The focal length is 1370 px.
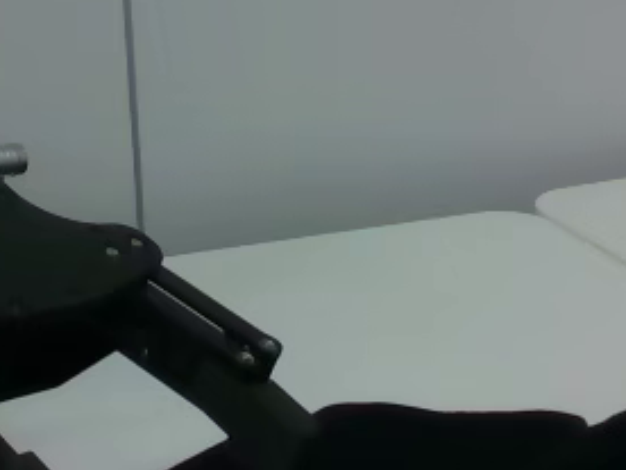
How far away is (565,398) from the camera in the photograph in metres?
0.582

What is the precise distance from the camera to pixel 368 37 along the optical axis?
0.811 m

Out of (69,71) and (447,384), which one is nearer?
(447,384)

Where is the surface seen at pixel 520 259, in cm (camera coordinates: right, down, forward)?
(10.6, 1.3, 72.7)

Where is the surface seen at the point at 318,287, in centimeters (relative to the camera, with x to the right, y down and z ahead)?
(0.3, 2.6, 69.5)

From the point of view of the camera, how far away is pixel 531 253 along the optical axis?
0.738 meters

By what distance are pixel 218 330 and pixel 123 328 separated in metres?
0.025

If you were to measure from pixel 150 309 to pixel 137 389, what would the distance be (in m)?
0.247

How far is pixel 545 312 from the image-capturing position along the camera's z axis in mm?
665

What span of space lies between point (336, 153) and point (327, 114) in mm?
25

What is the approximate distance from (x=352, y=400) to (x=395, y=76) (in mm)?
296

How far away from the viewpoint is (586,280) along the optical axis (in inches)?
27.56

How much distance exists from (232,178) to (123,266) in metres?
0.476

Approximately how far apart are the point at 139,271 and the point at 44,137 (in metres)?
0.449

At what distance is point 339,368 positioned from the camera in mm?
608

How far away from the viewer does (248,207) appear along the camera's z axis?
0.829 m

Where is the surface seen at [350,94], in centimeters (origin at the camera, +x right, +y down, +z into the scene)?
(2.2, -8.4, 82.1)

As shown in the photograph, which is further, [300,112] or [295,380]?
[300,112]

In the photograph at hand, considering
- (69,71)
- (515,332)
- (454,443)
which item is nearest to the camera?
(454,443)

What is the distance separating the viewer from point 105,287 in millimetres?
334

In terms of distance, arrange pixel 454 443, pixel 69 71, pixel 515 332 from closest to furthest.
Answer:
pixel 454 443
pixel 515 332
pixel 69 71

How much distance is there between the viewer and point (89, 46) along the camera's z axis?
764 mm
